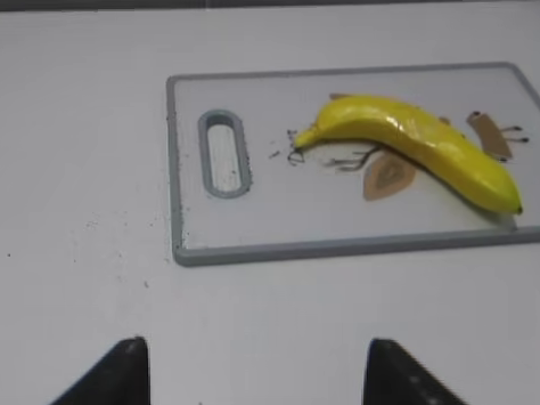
The board seen at (335, 245), left of the hand or right of it? Tell me briefly.
Answer:
Going by the photo, right.
sideways offset the banana seen at (415, 145) vs gripper
Tell me briefly.
Answer:
It comes to 137 mm right.
how much further forward from the jaw tips to the board seen at (335, 245)
Tell me briefly.
Answer:
296 mm forward.
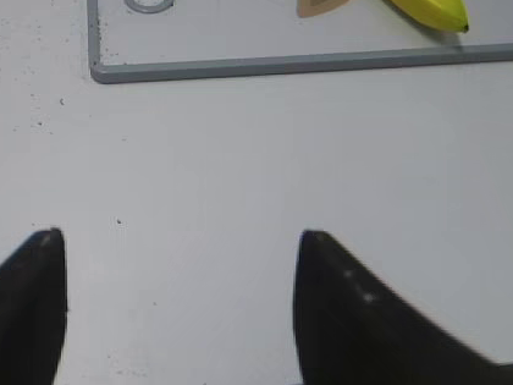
The cutting board seen at (314, 66), left of the hand or right of it? Tell me briefly.
Answer:
Going by the photo, right.
how much further forward from the jaw tips to the cutting board seen at (314, 66)
Tell me briefly.
Answer:
313 mm forward.
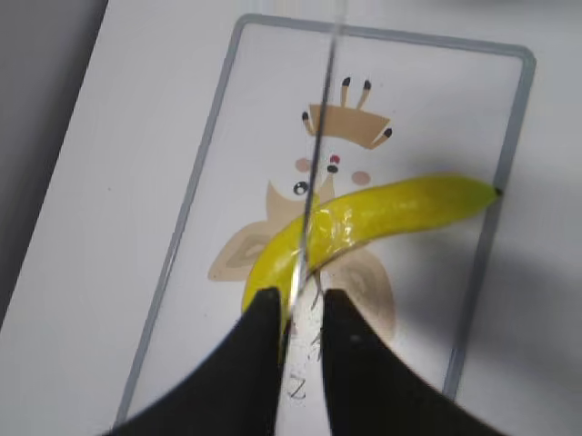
The banana seen at (391, 209), left of the hand or right of it? Tell me briefly.
Answer:
Going by the photo, right.
how much further forward from the jaw tips to the banana seen at (391, 209)
Tell me briefly.
Answer:
154 mm forward.
